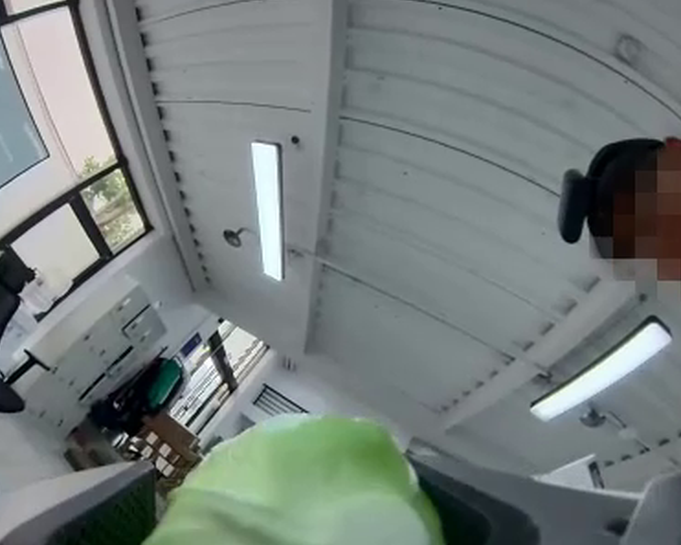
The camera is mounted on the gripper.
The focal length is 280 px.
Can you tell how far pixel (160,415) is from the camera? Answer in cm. 286.5 cm.
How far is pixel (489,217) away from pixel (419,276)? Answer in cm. 69.1 cm.
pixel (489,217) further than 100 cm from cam Yep.
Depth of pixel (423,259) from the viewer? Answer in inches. 83.7 in.
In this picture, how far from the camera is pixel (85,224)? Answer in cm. 215.9 cm.
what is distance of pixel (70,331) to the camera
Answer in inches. 70.7 in.
